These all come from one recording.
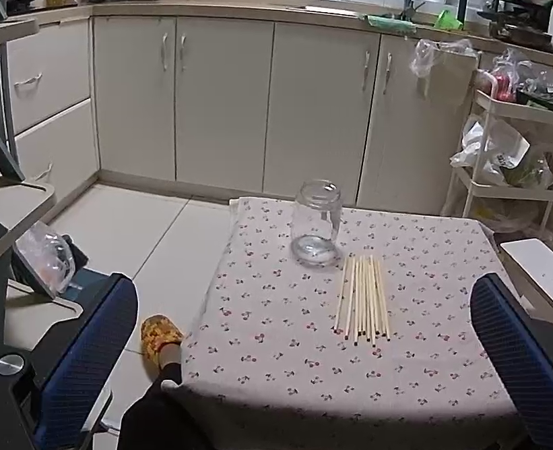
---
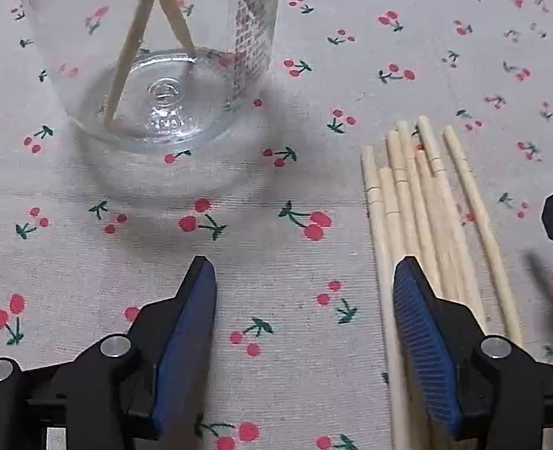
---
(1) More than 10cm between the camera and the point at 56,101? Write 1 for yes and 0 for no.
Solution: 1
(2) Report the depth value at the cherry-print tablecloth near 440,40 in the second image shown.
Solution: 20cm
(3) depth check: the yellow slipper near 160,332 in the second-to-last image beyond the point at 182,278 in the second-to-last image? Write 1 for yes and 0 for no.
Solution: 0
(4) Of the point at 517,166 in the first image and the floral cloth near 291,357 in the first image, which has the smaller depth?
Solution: the floral cloth near 291,357 in the first image
